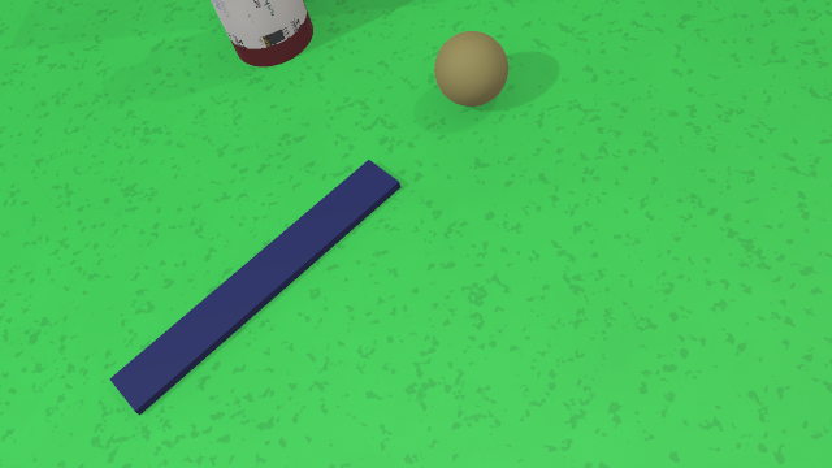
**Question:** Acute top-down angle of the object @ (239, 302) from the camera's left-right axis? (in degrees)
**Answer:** 44

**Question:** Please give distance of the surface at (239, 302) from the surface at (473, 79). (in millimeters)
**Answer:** 164

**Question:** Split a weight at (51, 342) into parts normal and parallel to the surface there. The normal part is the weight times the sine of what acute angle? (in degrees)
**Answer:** 90

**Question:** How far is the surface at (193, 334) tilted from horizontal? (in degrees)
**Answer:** 0

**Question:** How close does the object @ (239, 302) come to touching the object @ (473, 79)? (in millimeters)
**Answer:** 53

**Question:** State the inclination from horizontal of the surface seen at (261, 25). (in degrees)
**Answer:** 90

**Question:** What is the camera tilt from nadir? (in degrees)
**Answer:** 36

